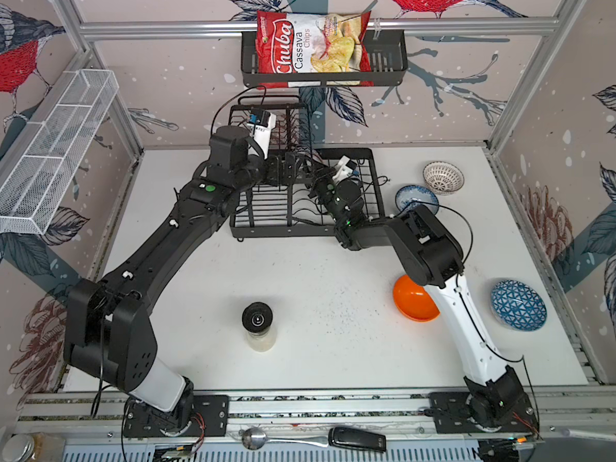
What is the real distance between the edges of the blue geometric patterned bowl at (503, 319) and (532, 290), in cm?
9.5
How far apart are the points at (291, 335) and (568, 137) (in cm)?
83.8
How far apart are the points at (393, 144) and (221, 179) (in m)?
0.806
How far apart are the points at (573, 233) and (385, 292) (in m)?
0.497
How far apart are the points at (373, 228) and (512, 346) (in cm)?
43.4
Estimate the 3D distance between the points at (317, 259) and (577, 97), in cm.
73.6
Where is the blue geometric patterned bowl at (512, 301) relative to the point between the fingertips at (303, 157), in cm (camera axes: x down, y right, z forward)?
34.7, 49.2, -13.3
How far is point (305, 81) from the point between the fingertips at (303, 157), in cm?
20.6
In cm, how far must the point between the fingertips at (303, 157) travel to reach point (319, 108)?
24.9
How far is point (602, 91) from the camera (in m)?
0.830
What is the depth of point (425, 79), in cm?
112.2
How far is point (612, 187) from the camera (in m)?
0.809
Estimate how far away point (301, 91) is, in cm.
115.4
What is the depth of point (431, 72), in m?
1.107
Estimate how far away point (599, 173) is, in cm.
84.2
